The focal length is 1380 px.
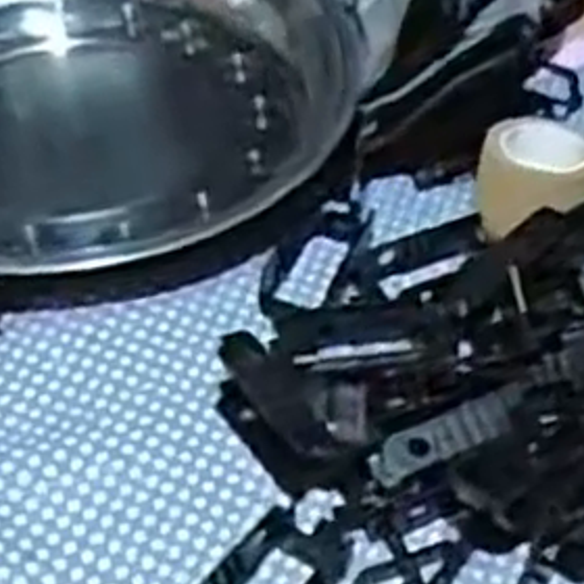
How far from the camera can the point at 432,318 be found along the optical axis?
0.379 meters

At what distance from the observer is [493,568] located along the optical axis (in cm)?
33.6

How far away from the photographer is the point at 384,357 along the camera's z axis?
36.7 centimetres

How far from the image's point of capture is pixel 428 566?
0.331 meters

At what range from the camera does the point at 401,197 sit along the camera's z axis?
44.2cm

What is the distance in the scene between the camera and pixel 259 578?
13.16 inches

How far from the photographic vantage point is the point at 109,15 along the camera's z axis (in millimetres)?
515

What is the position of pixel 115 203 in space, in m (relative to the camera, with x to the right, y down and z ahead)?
(-0.055, -0.027, 0.440)

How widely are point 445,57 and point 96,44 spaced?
0.503ft

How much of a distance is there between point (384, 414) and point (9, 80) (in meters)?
0.225

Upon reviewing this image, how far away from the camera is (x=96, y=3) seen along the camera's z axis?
51.3cm

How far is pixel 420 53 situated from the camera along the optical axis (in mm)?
412

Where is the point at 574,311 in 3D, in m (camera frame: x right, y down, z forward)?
(0.076, 0.005, 0.365)

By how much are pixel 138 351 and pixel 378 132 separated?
4.07 inches

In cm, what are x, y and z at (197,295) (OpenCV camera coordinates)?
(-2.8, 0.1, 40.7)
